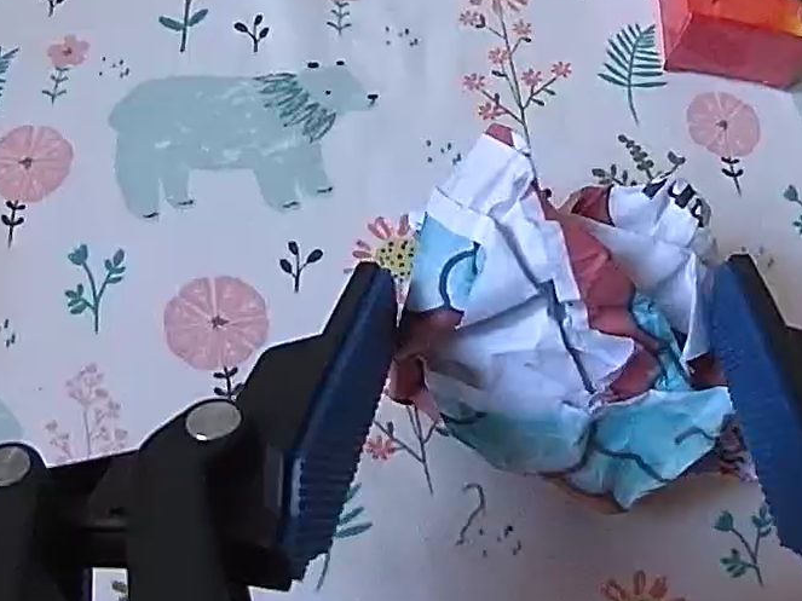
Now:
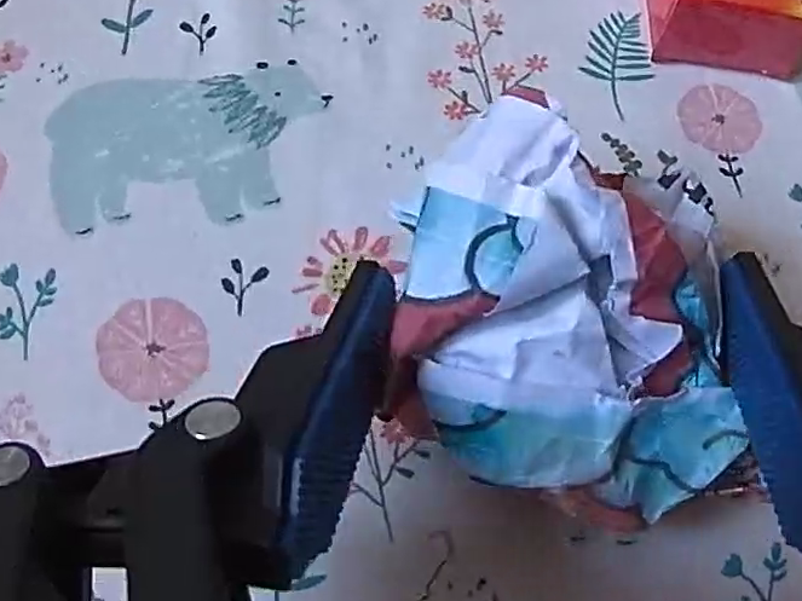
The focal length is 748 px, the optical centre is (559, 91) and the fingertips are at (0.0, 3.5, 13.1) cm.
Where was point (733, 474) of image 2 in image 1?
[714, 459]
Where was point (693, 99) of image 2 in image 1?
[700, 106]
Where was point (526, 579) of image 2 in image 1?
[546, 528]
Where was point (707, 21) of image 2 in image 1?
[715, 35]
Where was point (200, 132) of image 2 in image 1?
[255, 126]
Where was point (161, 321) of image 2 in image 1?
[224, 297]
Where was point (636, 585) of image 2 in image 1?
[641, 535]
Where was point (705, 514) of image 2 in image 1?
[697, 484]
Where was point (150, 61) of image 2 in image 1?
[207, 58]
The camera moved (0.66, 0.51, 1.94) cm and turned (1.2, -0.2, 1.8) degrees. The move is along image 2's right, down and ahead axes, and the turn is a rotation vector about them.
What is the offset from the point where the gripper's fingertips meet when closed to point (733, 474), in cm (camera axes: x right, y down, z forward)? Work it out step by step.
Match in image 1: (714, 459)
Lens distortion: too large to triangulate
Estimated depth ≈ 11.3 cm
Right of the camera ≈ 3.0 cm
Down from the camera ≈ 6.5 cm
Offset = (right, down, depth) - fingertips = (3.0, 6.5, 11.3) - (0.0, 3.5, 13.1) = (3.0, 3.0, -1.8) cm
Between the fingers? no
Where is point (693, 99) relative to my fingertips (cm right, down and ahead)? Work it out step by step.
Match in image 1: (700, 106)
Lens distortion: small
Without the rotation = (700, 106) rotated by (-1.2, 0.2, -1.8) degrees = (703, 117)
Disparity in y = 117 - 99 = 18 px
Pixels from centre = 117 - 91 = 26 px
Depth = (focal length * move down - pixels from centre * move ahead) / disparity = (748 * 0.51 - 26 * 1.94) / 18 = (381.48 - 50.44) / 18 = 331.04 / 18 = 18.4 cm
Right of the camera = (x - centre x) * depth / focal length = (693 - 559) * 18.4 / 748 = 3.3 cm
Down from the camera = (y - centre y) * depth / focal length = (99 - 91) * 18.4 / 748 = 0.2 cm
Offset = (right, down, depth) - fingertips = (3.3, 0.2, 18.4) - (0.0, 3.5, 13.1) = (3.3, -3.3, 5.3) cm
Between the fingers? no
